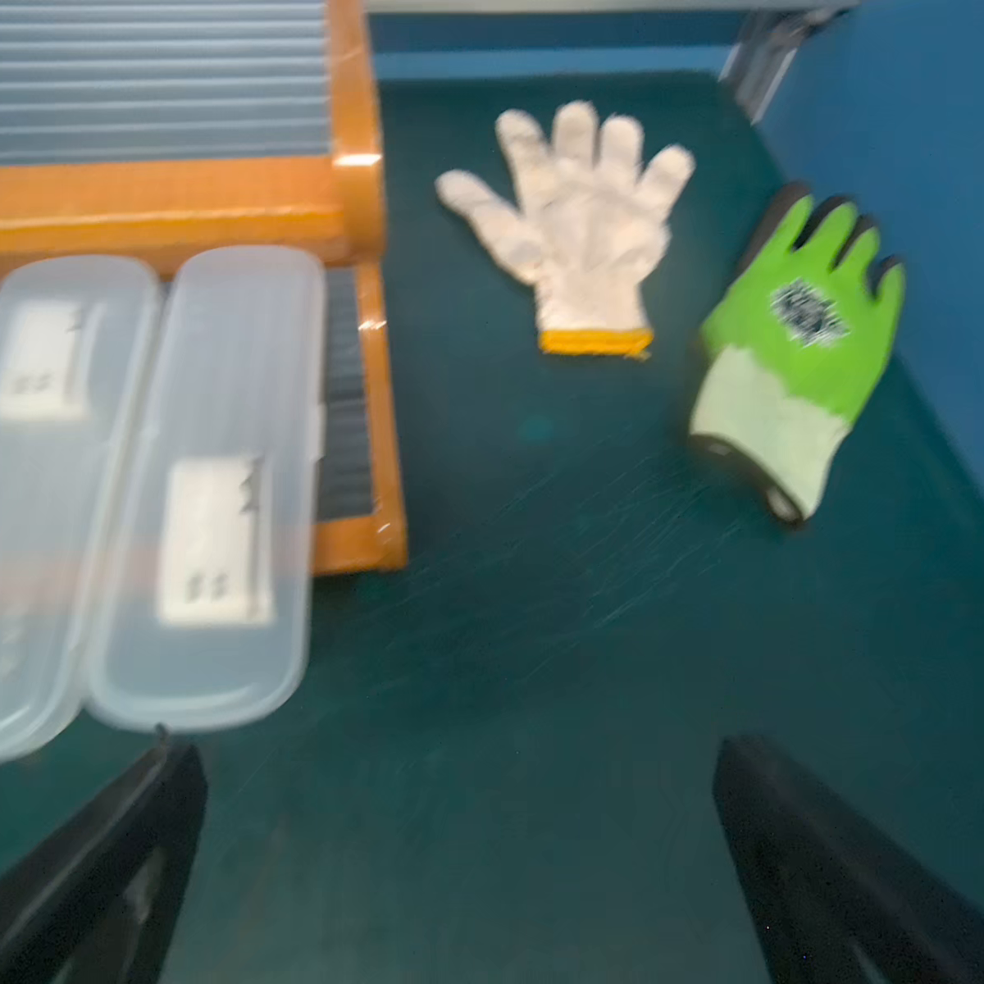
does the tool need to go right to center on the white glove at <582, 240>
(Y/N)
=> Y
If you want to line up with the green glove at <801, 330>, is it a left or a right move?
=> Right, no doubt.
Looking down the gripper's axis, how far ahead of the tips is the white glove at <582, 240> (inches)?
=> Something like 13.1 inches.
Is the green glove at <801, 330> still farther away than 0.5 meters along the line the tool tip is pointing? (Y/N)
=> N
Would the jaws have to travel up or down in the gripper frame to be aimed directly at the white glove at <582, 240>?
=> Shift up.
